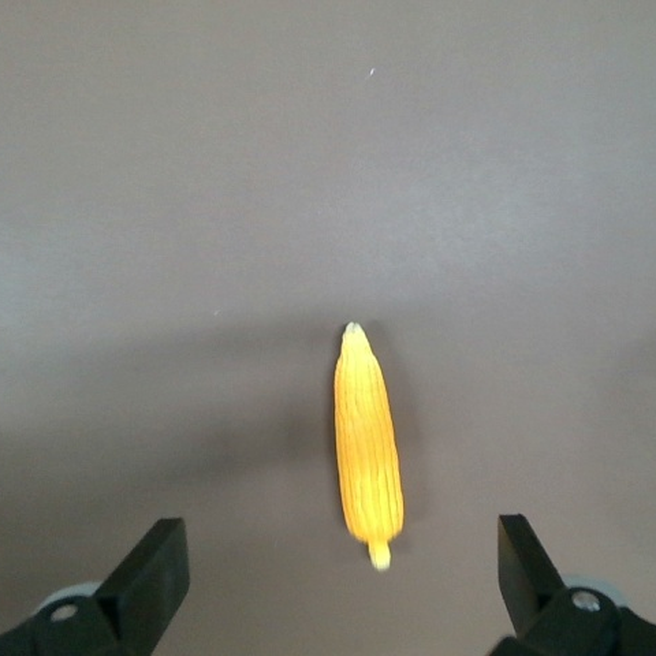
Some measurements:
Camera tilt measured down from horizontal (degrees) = 82
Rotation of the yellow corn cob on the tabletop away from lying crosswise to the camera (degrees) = 84
